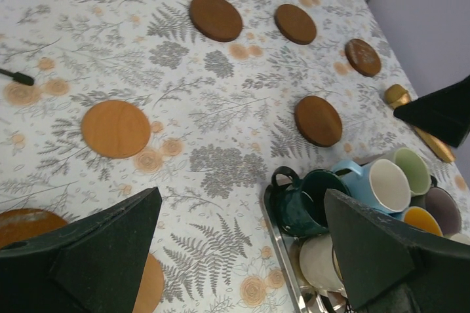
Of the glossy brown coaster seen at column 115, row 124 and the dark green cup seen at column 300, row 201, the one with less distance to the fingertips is the dark green cup.
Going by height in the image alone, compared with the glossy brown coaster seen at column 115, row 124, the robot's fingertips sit lower.
